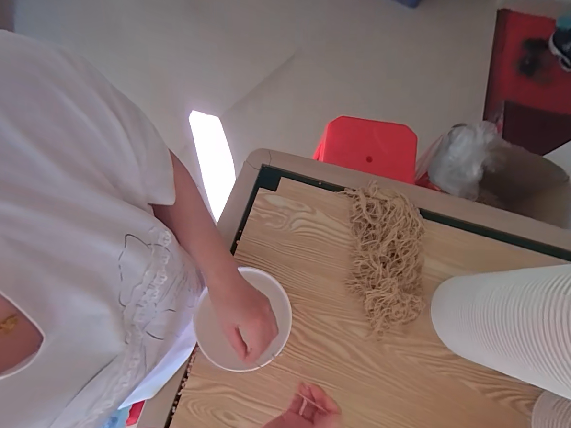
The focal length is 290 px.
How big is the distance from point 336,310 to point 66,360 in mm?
473

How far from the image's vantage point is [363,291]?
0.603m

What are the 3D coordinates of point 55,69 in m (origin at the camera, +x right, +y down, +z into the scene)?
(-0.163, -0.102, 0.202)

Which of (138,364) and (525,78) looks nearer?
(138,364)

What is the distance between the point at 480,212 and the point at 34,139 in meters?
0.779

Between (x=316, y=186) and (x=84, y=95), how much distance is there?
51.9 cm

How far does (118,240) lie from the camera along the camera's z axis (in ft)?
0.892

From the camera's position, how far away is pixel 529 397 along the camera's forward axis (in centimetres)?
54.2

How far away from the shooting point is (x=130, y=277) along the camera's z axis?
0.965 feet

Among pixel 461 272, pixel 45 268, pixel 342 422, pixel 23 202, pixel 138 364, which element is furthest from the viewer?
pixel 461 272

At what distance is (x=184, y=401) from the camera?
22.52 inches

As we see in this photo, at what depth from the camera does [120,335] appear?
0.284 meters

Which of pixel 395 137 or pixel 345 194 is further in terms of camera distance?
pixel 395 137

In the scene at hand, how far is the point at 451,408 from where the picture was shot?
1.789 feet

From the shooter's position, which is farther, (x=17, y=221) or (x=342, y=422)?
(x=342, y=422)

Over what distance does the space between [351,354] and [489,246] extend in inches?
14.73

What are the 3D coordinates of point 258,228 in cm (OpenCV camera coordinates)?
(-6.2, 3.4, 65.6)

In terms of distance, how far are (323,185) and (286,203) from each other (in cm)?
10.1

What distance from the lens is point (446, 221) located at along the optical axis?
0.646 metres

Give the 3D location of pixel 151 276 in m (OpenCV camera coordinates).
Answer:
(-0.149, 0.070, 0.318)

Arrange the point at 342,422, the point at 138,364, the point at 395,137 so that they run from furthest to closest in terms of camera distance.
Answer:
the point at 395,137 → the point at 342,422 → the point at 138,364

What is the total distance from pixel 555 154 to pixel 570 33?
1.192 meters

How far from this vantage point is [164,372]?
530 millimetres
